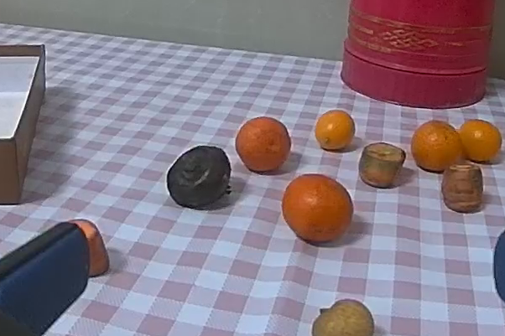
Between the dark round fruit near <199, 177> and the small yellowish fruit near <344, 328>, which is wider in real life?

The dark round fruit

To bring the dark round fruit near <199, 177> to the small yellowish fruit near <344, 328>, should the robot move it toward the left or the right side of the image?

Right

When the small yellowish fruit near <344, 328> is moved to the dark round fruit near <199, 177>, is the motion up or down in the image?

Up

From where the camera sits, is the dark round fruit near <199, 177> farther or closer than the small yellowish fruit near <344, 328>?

Farther

